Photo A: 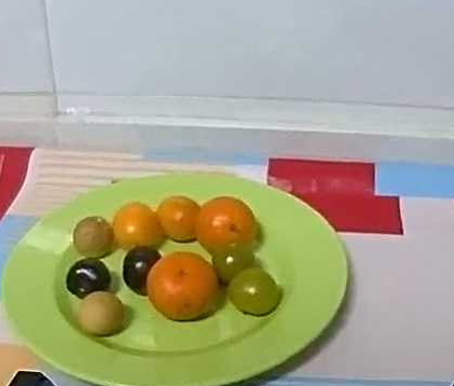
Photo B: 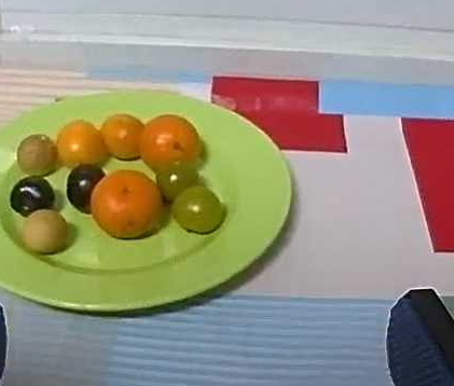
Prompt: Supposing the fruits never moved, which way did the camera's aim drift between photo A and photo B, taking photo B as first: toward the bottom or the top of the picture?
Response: the top

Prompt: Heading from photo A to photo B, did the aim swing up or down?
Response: down

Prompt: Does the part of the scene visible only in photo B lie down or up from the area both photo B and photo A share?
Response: down

